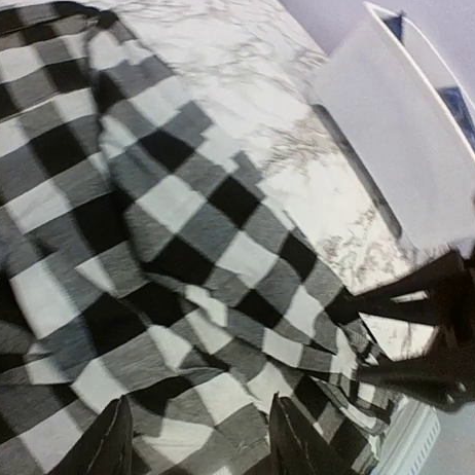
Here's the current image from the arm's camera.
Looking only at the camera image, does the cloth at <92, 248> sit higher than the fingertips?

yes

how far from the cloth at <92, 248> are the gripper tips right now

18.4 cm

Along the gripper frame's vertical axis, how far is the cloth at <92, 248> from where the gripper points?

2.7 cm down

